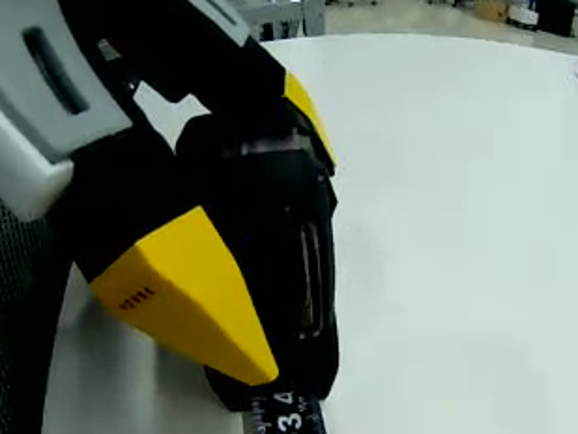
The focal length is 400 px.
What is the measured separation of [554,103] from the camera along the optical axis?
0.33 metres

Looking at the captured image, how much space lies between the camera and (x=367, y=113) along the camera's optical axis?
0.978 feet

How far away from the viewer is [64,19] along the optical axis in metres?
0.08

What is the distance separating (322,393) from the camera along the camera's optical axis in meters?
0.13

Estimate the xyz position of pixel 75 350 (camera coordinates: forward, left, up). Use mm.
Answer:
(155, 98, -57)

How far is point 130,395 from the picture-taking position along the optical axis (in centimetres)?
13.8

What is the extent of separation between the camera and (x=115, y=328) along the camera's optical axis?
0.537 ft

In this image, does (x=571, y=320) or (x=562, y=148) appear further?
(x=562, y=148)

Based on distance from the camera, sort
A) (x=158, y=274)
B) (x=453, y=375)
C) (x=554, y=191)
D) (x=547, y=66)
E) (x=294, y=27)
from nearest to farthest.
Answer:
(x=158, y=274) → (x=453, y=375) → (x=554, y=191) → (x=547, y=66) → (x=294, y=27)

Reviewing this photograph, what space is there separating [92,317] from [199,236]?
12.1cm

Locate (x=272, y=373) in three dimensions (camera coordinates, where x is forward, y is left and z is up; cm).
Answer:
(9.2, 0.4, -3.8)

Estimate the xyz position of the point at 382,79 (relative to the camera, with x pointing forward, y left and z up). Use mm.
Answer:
(351, -86, 131)

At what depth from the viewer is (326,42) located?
0.45m

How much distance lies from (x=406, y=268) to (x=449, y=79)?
0.863 feet

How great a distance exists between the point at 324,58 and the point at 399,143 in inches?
7.26

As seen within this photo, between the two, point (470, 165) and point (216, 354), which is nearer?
point (216, 354)

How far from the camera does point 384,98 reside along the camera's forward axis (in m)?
0.32

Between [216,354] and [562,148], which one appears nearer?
[216,354]

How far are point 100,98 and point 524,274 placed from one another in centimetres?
19.2

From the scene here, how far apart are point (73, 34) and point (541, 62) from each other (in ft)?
1.84

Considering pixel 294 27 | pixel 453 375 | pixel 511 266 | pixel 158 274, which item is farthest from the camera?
pixel 294 27

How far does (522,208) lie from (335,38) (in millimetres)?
343

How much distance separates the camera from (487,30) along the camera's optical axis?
10.732 ft
